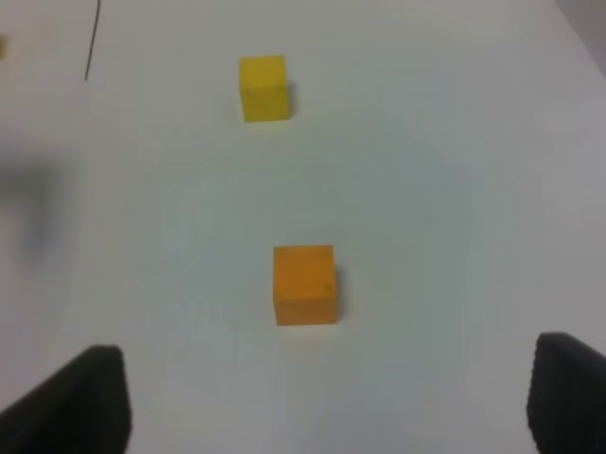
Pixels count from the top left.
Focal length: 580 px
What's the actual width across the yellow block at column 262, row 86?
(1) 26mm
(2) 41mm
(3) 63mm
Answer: (2)
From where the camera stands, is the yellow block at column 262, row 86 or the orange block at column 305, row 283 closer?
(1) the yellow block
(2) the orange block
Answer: (2)
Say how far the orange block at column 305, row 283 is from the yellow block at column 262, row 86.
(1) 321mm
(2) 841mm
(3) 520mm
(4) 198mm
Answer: (4)
